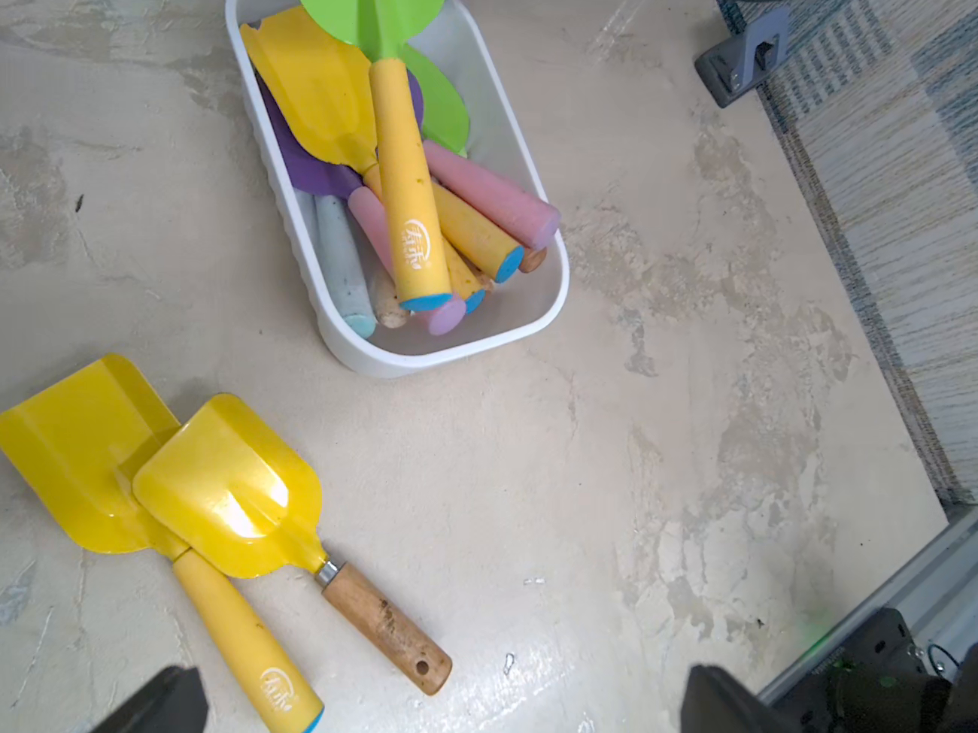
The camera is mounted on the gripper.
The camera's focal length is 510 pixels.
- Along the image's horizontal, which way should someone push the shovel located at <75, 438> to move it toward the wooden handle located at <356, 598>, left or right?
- right
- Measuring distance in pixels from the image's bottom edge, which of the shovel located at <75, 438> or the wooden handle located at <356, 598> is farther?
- the shovel
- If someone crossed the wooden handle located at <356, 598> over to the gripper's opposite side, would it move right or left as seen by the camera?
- right
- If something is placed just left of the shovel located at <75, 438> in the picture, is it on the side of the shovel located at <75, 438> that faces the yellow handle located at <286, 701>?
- no
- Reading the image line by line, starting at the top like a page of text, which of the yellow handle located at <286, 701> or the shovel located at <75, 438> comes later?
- the yellow handle
